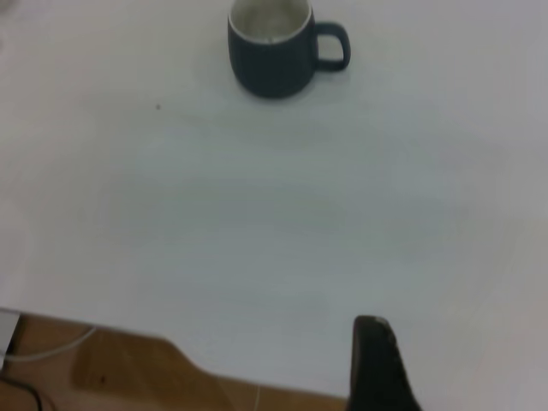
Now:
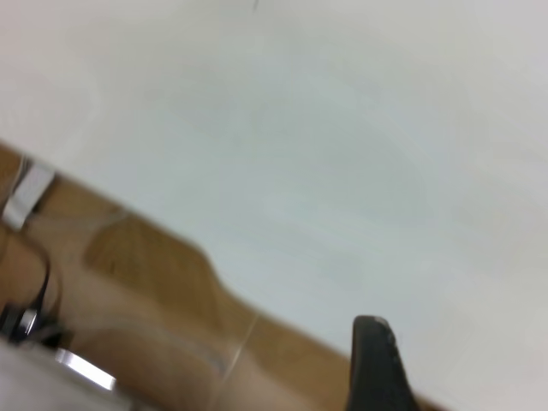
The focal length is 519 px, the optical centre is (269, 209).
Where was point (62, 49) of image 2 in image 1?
out of view
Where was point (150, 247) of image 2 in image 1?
[134, 349]
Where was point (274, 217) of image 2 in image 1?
[226, 286]
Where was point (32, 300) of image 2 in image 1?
out of view
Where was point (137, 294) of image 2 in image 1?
[135, 402]
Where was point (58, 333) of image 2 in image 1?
out of view
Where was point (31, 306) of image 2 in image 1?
out of view
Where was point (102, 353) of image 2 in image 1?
out of view
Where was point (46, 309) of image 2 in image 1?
out of view
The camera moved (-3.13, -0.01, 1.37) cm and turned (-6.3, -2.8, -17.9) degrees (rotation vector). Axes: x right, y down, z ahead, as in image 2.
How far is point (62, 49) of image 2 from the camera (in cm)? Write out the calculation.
In image 1: out of view, so can't triangulate
Depth by eye: about 52.3 cm
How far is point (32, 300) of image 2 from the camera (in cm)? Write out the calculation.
In image 1: out of view, so can't triangulate
Depth by eye: about 117.7 cm
